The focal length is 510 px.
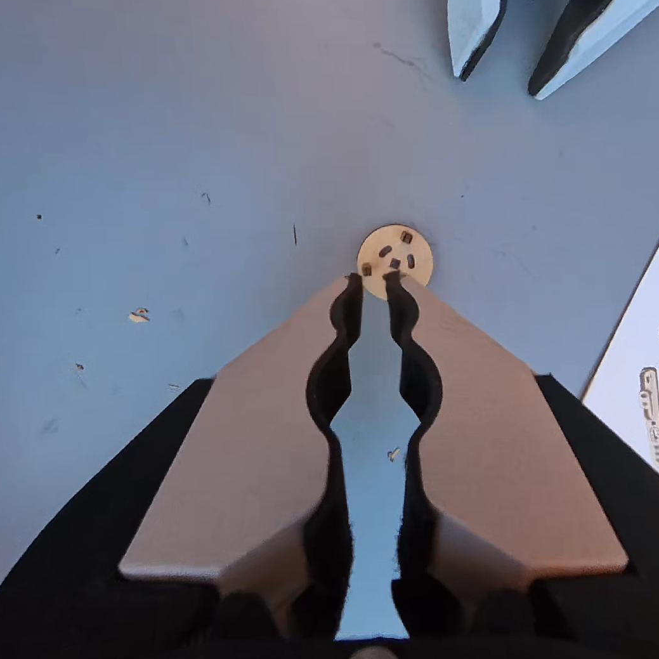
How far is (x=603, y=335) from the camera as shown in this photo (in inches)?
6.99

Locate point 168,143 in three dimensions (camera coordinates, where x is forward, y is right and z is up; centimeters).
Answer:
(16.8, -5.0, 5.9)

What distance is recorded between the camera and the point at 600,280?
173mm

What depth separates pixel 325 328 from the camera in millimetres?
111

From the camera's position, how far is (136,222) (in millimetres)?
175

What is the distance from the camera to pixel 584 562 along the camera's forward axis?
6.2cm

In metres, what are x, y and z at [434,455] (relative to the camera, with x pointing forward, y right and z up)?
(0.079, 0.017, -0.020)

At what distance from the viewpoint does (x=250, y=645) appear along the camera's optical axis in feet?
0.178

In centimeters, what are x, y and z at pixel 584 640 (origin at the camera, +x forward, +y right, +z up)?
(5.4, 2.9, -3.5)

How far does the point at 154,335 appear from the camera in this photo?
18.5cm

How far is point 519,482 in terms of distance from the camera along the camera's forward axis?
0.239ft

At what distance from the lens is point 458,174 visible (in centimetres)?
16.6
